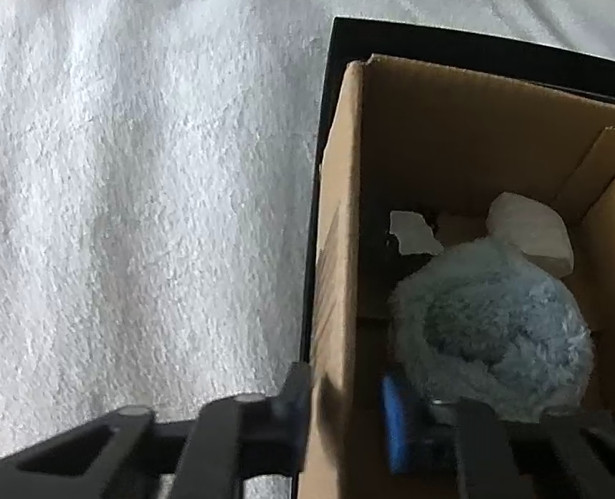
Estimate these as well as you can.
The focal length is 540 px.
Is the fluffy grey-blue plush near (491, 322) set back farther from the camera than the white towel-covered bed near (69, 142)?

no

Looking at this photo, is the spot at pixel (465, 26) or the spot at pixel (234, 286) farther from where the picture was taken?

the spot at pixel (465, 26)

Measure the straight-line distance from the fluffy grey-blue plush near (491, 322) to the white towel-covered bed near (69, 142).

10 in

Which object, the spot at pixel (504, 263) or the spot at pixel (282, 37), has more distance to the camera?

the spot at pixel (282, 37)

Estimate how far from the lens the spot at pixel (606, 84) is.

13 in

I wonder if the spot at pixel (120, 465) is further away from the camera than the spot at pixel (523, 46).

no

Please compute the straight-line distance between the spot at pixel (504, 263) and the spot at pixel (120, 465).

6 in

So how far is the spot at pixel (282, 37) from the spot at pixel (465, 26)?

6 in

